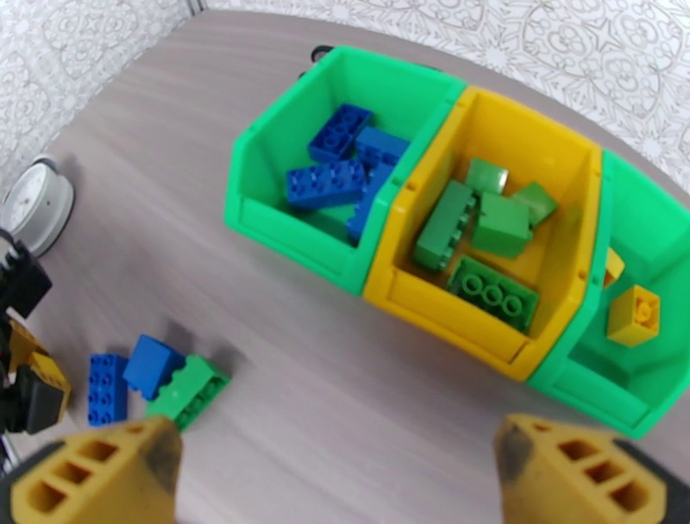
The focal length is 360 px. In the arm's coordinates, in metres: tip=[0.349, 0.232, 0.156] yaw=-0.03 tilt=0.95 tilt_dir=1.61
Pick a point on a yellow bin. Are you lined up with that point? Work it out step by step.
Yellow bin: at (431, 297)
Where the gripper would land if lowered vertically: (367, 437)
Offset right in the picture ≈ 0.042 m
Offset up in the picture ≈ 0.079 m
Picture right, in the arm's axes = (cos(yaw), sin(yaw)) = (cos(-0.03), sin(-0.03)) = (1.000, -0.030)
Picture up, in the arm's axes = (-sin(yaw), cos(yaw)) = (0.030, 1.000)
Move = offset right * picture right + offset up * picture up = 0.042 * (1.000, -0.030) + 0.079 * (0.030, 1.000) = (0.044, 0.078) m
Target = tip + move = (0.349, 0.232) + (0.044, 0.078) = (0.393, 0.310) m
Length of the move = sqrt(0.044^2 + 0.078^2) = 0.090 m
Lined up (within 0.02 m)? 0.090 >= 0.02, so no
